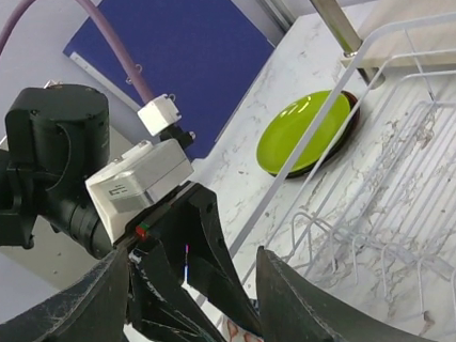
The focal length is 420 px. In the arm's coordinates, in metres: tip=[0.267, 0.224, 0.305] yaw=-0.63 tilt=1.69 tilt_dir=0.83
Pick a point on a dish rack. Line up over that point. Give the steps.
Dish rack: at (417, 227)
Spot straight below the gripper: below the picture
Error right in the picture ≈ 0.049 m
Error up in the picture ≈ 0.201 m
Picture right, in the arm's axes = (cos(yaw), sin(yaw)) = (cos(-0.63), sin(-0.63)) = (0.808, -0.589)
Picture up, in the arm's axes = (-sin(yaw), cos(yaw)) = (0.589, 0.808)
Move = error right × picture right + error up × picture up = 0.049 × (0.808, -0.589) + 0.201 × (0.589, 0.808) = (0.158, 0.134) m
New position = tip + move = (0.267, 0.224) + (0.158, 0.134) = (0.425, 0.358) m
Distance to move = √(0.158² + 0.134²) = 0.207 m
Lined up before the move (within 0.02 m)? 0.207 ≥ 0.02, so no
